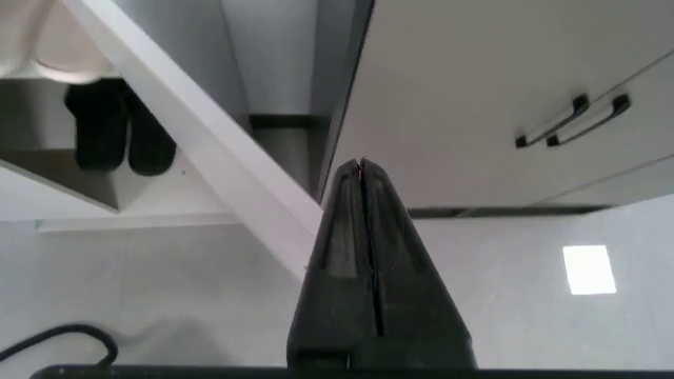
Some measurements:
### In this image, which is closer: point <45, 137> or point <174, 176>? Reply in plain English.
It's point <45, 137>.

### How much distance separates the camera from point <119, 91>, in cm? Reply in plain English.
Maybe 61.9 centimetres.

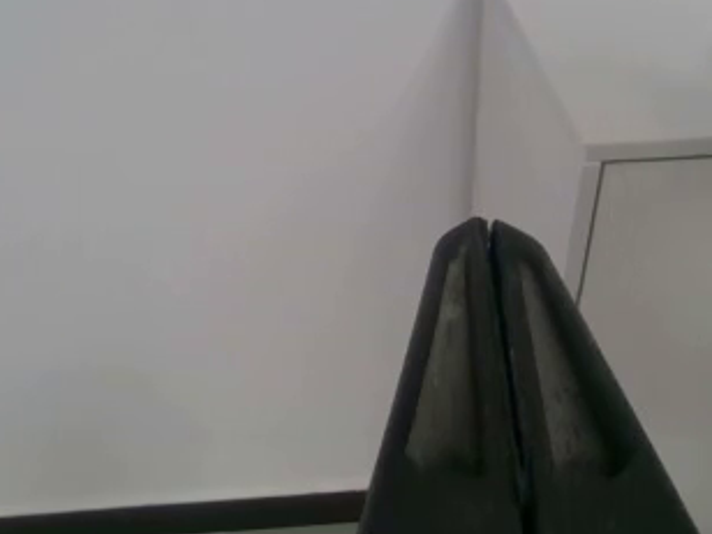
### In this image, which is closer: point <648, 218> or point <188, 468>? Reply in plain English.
It's point <648, 218>.

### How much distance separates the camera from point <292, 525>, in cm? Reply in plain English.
Maybe 105.1 centimetres.

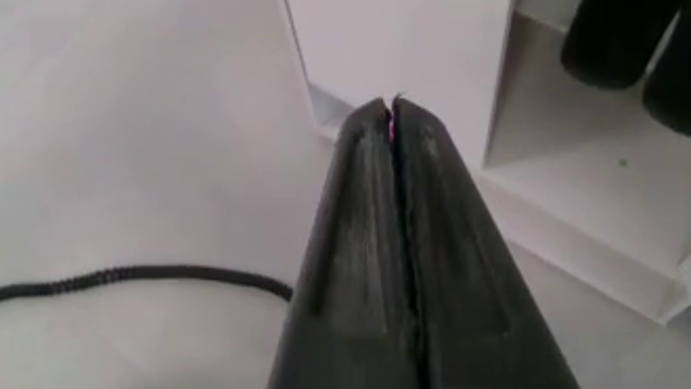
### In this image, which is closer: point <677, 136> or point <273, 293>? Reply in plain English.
It's point <677, 136>.

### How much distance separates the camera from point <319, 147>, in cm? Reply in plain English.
Maybe 104.3 centimetres.

